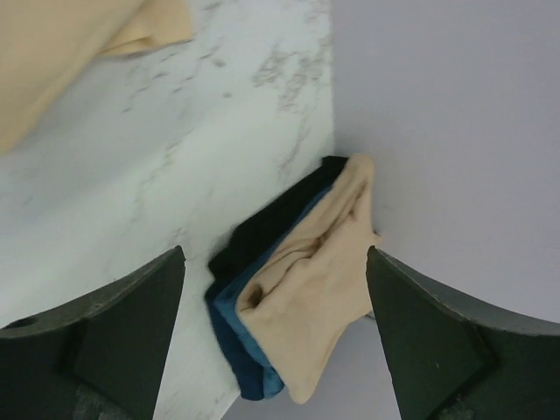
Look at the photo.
<question>How far into the scene is the spot at (x=395, y=300), counting from the camera?</question>
<answer>11.5 cm</answer>
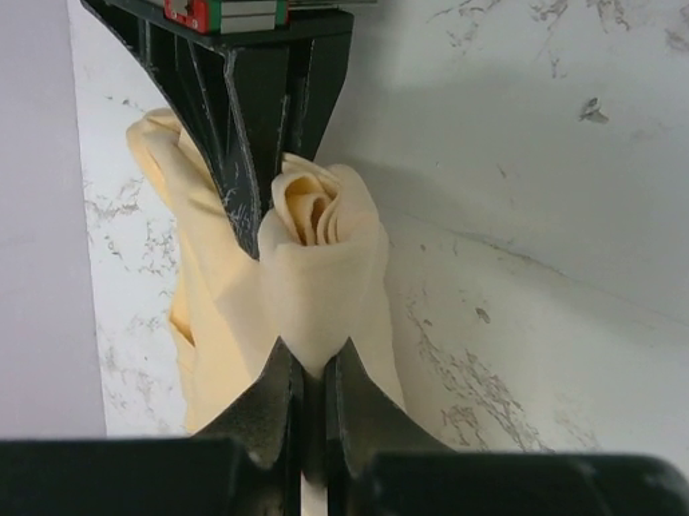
<question>How far into the scene is the spot at (x=190, y=158), counting from the camera?</question>
<answer>20.4 cm</answer>
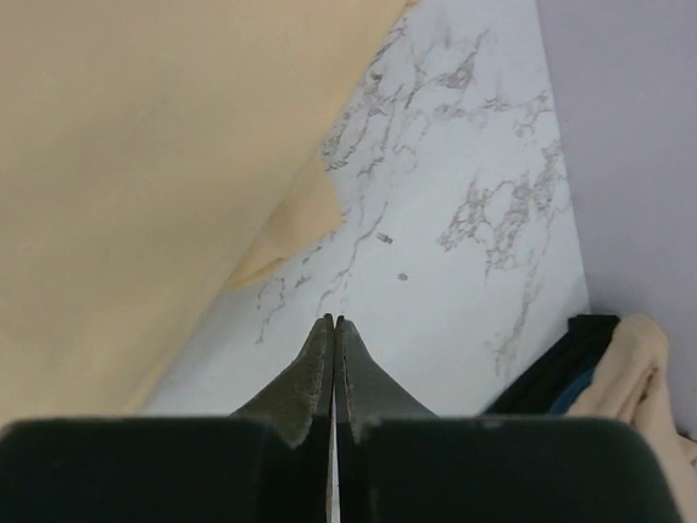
<question>How far into the scene is the spot at (x=207, y=37), counting from the camera?</question>
<answer>14.4 cm</answer>
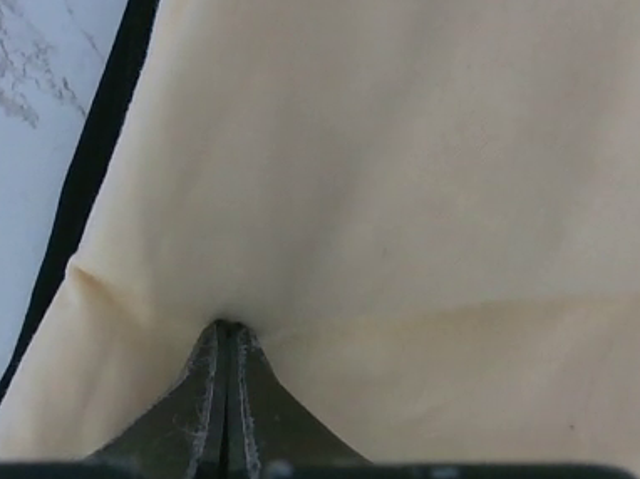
<question>How far into the scene is the spot at (x=474, y=342), counting from the camera?</question>
<answer>17.9 cm</answer>
